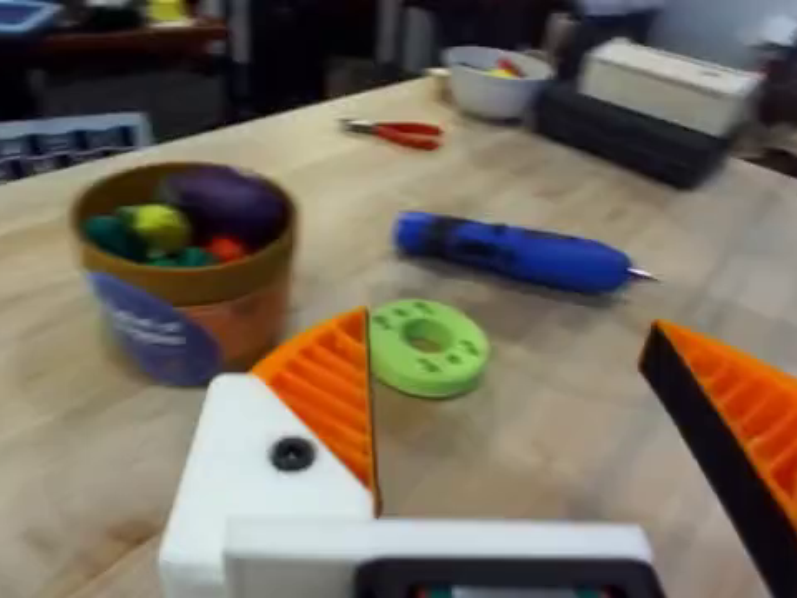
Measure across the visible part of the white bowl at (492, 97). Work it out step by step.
Real size ≈ 12.4 cm
Opposite edges: (450, 83), (543, 83)
Apparent size = 543 − 450 = 93 px
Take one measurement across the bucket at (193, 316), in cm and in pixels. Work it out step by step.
Real size ≈ 11.4 cm
Opposite edges: (88, 274), (289, 274)
Apparent size = 289 − 88 = 201 px
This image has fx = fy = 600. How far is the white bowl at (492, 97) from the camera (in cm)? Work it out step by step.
Distance from the camera = focal length × real size ÷ apparent size = 600 × 12.4 ÷ 93 = 80.0 cm
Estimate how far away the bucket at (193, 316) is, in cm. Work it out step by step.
Distance from the camera = focal length × real size ÷ apparent size = 600 × 11.4 ÷ 201 = 34.0 cm
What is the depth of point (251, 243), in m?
0.411
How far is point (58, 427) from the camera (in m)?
0.354
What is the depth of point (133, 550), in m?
0.300
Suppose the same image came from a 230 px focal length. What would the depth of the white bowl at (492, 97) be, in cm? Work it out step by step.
Distance from the camera = focal length × real size ÷ apparent size = 230 × 12.4 ÷ 93 = 30.7 cm
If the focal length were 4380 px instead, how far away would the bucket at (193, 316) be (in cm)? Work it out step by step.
Distance from the camera = focal length × real size ÷ apparent size = 4380 × 11.4 ÷ 201 = 248.4 cm
